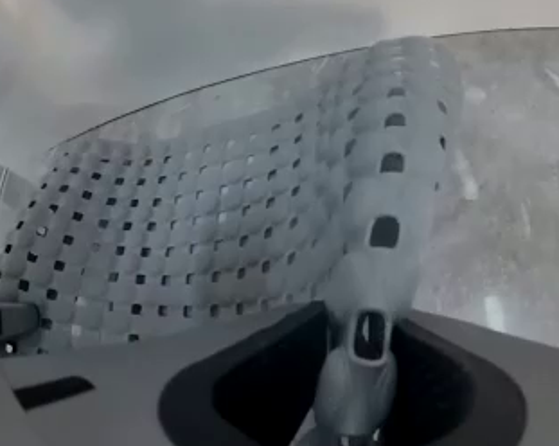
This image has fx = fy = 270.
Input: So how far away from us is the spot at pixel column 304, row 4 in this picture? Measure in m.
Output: 0.21 m.
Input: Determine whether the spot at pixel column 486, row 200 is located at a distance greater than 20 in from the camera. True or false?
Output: False.
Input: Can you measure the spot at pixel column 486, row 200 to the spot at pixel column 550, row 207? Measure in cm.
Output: 5 cm.
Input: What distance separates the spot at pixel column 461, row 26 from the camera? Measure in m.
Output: 0.19 m.
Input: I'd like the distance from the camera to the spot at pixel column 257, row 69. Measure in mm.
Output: 291 mm.
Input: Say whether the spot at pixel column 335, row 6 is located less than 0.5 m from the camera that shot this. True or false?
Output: True.
